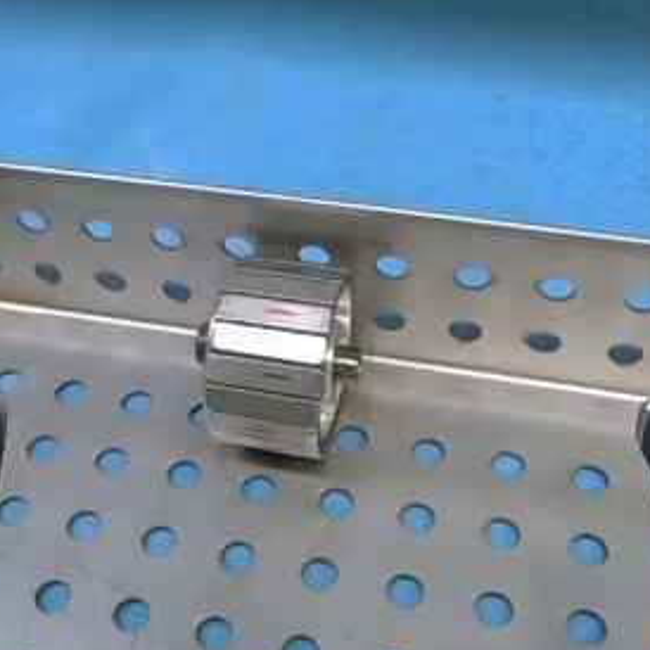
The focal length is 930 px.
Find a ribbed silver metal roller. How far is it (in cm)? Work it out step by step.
Location: (276, 349)
Edges: (263, 449), (292, 261)
Size in pixels = sqrt((292 - 263)^2 + (449 - 261)^2) = 190 px
True size ≈ 3.4 cm
Depth = focal length * true size / size in pixels = 930 * 3.4 / 190 = 16.6 cm
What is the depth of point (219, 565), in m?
0.165
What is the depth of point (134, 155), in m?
0.249
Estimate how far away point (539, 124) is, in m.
0.242
